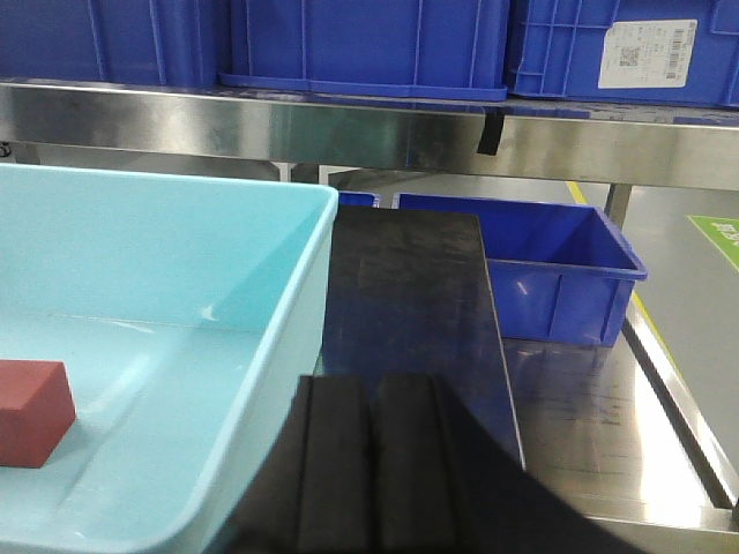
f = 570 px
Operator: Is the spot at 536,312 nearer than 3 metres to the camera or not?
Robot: yes
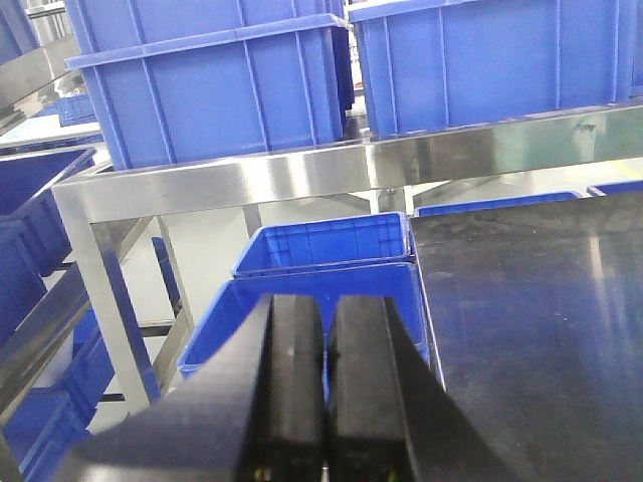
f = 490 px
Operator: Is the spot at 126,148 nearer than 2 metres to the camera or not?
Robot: yes
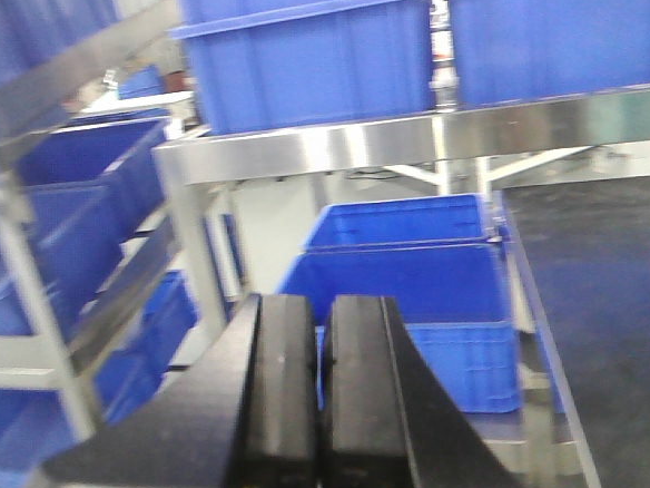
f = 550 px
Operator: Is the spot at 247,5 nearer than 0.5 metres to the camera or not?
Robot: no
